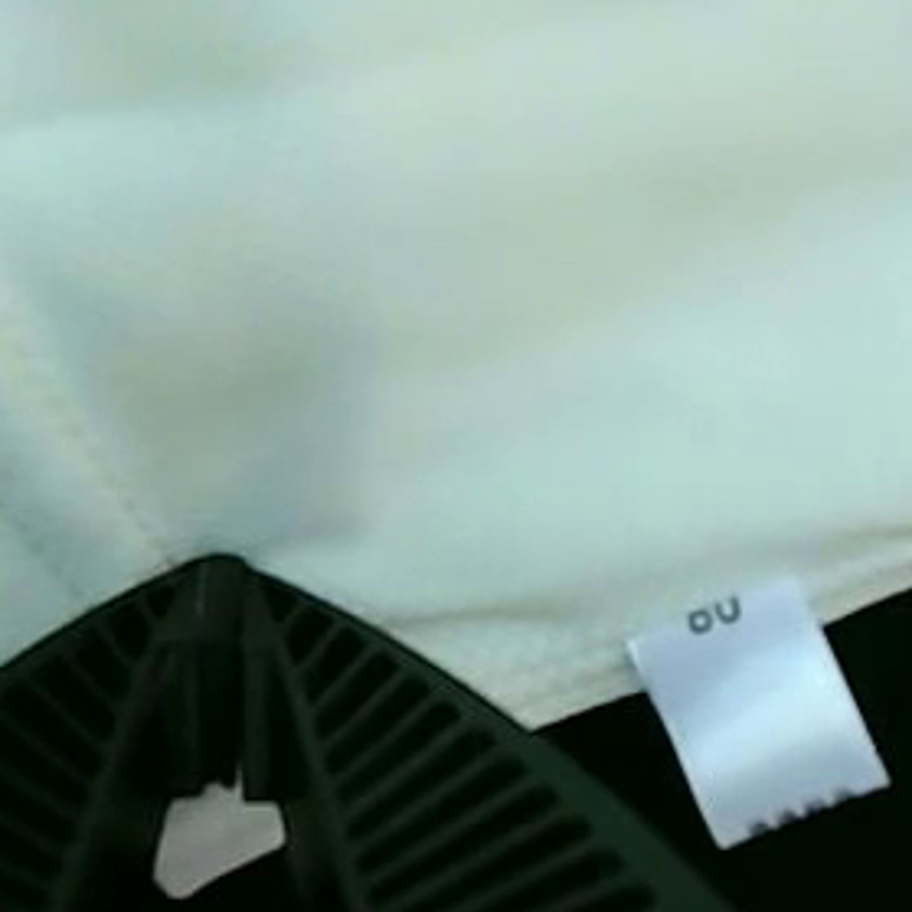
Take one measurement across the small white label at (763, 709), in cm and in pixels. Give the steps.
Physical size ≈ 1.8 cm
Edge pixels: (675, 750), (841, 674)
Size in the image = √((841 − 675)² + (750 − 674)²) = 183 px
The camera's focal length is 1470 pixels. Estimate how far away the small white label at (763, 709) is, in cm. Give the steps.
Depth = focal length × physical size ÷ size in the image = 1470 × 1.8 ÷ 183 = 14.5 cm
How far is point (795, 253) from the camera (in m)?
0.145
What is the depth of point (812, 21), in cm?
13.9
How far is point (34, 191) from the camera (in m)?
0.133
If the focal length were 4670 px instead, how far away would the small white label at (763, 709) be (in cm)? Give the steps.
Depth = focal length × physical size ÷ size in the image = 4670 × 1.8 ÷ 183 = 45.9 cm
